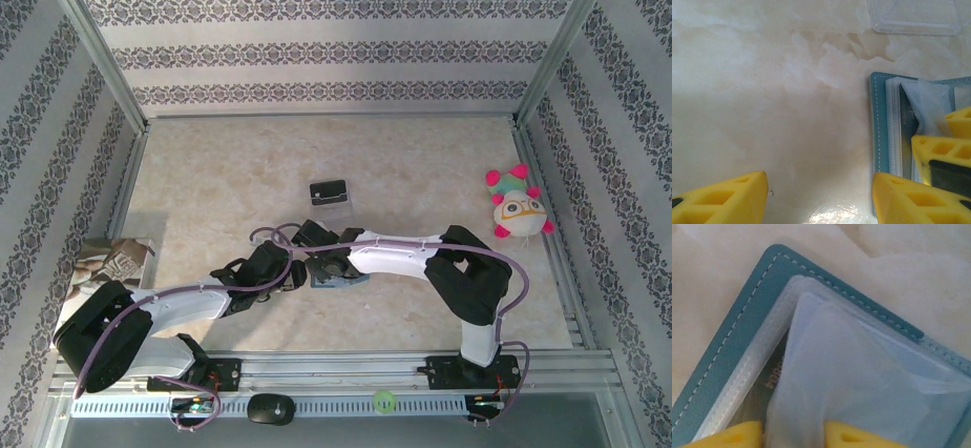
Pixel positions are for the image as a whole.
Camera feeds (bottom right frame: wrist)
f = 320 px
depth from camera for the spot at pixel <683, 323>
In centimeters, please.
10.1
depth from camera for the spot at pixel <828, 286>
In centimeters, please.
10.6
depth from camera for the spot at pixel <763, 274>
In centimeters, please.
10.3
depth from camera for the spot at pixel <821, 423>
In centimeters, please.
8.5
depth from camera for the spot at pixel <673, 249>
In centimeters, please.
9.8
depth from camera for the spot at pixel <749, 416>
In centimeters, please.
10.7
